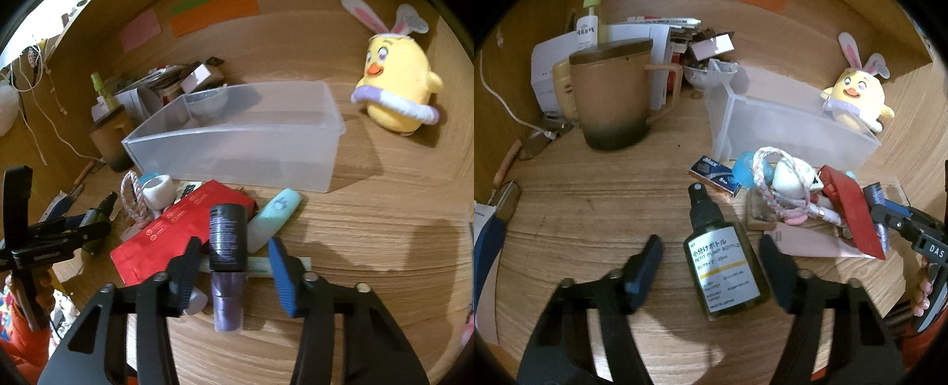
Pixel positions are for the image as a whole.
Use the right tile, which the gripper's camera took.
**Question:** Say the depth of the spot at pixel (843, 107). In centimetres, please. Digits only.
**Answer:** 30.5

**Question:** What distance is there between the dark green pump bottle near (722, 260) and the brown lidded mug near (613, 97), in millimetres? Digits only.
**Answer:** 161

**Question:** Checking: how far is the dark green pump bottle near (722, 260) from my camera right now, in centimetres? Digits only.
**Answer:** 8.9

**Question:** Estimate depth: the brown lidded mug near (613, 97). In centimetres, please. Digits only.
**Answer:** 13.3

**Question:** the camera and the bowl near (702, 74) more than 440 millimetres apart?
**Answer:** No

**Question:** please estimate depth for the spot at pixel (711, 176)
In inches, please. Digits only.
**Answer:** 6.7

